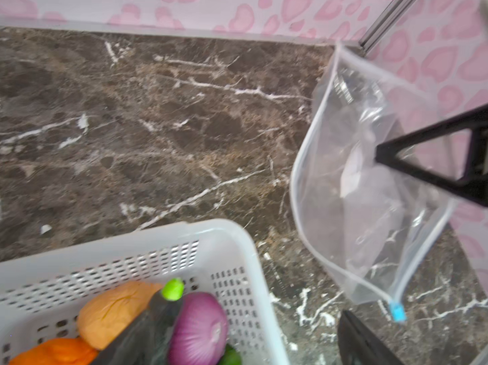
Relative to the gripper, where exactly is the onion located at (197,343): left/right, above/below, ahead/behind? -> 4.4 centimetres left, then 13.5 centimetres down, then 7.6 centimetres forward
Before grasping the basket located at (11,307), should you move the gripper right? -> nope
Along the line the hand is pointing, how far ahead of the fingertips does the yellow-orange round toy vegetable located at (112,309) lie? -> about 8.5 centimetres
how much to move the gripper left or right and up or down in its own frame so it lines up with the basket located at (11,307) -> 20.5 centimetres left, then 8.7 centimetres down
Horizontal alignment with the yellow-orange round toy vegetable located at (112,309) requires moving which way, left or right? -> left
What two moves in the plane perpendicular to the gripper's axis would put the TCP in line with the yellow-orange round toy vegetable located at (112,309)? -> 12.2 centimetres left, then 9.9 centimetres down
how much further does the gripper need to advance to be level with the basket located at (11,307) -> about 7.9 centimetres
